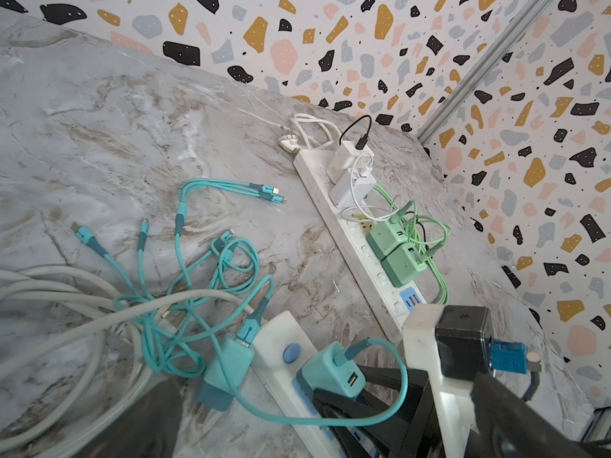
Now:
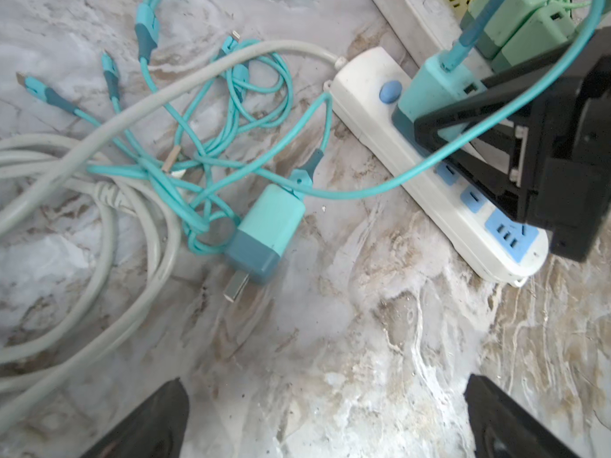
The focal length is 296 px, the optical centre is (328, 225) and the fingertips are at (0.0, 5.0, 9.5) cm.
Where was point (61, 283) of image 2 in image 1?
[80, 368]
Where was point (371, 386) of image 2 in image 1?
out of view
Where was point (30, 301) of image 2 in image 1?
[53, 379]
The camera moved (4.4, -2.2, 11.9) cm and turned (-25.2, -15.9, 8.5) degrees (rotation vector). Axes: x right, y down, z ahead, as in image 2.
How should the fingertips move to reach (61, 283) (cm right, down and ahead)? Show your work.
Same point in image 1: (80, 368)
Lens distortion: small
Without the rotation = (80, 368) rotated by (25.2, 15.9, -8.5) degrees = (222, 239)
Shift in x = 222 - 61 = 161 px
Pixels from centre = 222 - 328 = -106 px
Depth = (focal length * move right - pixels from centre * move ahead) / shift = (296 * 4.4 - (-106) * 11.9) / 161 = (1302.4 - (-1261.4)) / 161 = 2563.8 / 161 = 15.9 cm
Right of the camera: about -14.4 cm
Down from the camera: about 2.9 cm
Offset = (right, down, depth) - fingertips = (-14.4, 2.9, 15.9) - (0.0, 5.0, 9.5) = (-14.4, -2.1, 6.4) cm
Is that point where the fingertips would close? no
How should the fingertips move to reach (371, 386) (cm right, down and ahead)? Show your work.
Same point in image 1: out of view, so can't triangulate
Depth by eye: about 18.5 cm
Right of the camera: about 2.7 cm
Down from the camera: about 9.4 cm
Offset = (right, down, depth) - fingertips = (2.7, 9.4, 18.5) - (0.0, 5.0, 9.5) = (2.7, 4.4, 9.0) cm
Is that point where the fingertips would close? no
